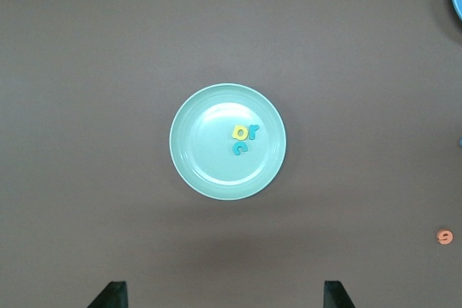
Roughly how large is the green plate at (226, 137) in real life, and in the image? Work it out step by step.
True size: about 19.9 cm
Opposite edges: (228, 83), (228, 199)
Size in pixels = 199 - 83 = 116 px
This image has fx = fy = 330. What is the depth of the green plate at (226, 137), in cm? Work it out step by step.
Depth = focal length * true size / size in pixels = 330 * 19.9 / 116 = 56.6 cm
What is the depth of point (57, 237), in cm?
60.7
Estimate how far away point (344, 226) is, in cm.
60.9
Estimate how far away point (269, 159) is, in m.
0.582
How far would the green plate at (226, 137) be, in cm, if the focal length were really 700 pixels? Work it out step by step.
Depth = focal length * true size / size in pixels = 700 * 19.9 / 116 = 120.1 cm
